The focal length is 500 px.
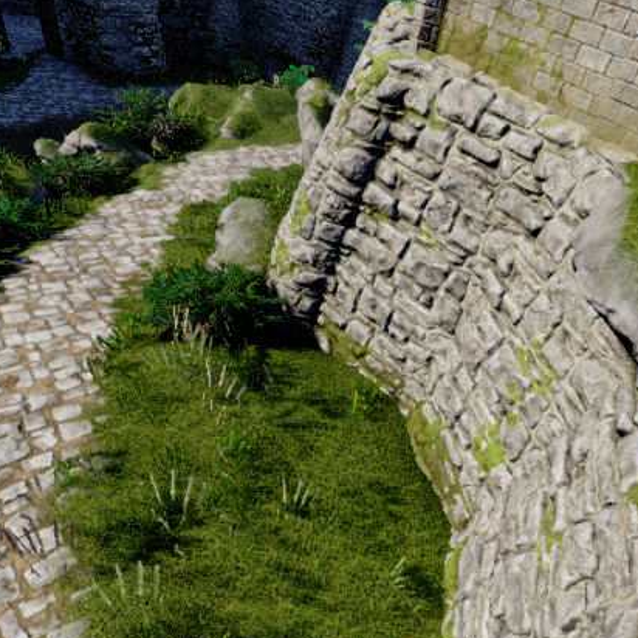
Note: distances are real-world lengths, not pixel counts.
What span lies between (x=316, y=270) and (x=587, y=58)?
15.4 feet

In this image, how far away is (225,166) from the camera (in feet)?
50.7

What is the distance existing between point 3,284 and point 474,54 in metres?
8.32

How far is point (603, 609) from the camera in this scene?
9.37ft

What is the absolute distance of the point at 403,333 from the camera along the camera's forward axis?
7.35 m

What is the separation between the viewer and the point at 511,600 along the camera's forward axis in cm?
397

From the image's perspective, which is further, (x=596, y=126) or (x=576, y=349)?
(x=596, y=126)

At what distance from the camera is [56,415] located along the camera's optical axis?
680 cm

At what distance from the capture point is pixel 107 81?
26.9 meters

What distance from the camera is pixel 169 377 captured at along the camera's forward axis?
7535 mm

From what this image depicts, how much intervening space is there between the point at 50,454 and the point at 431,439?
477cm

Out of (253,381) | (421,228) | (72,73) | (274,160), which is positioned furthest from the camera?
(72,73)

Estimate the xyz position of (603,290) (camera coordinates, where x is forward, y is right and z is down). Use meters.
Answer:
(3.26, 2.00, -0.20)

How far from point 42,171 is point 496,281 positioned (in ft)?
37.9

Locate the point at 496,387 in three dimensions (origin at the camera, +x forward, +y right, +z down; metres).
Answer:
(5.71, 2.16, 0.85)

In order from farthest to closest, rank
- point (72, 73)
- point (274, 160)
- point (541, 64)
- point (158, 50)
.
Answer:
point (158, 50) → point (72, 73) → point (274, 160) → point (541, 64)

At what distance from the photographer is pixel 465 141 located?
6.11m

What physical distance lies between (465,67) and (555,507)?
539cm

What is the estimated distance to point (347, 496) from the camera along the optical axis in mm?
6240

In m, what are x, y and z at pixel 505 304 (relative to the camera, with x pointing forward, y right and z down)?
(5.74, 2.26, -0.16)

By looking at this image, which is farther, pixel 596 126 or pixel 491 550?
pixel 596 126

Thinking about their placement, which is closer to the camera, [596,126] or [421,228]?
[596,126]

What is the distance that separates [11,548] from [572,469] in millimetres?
5707
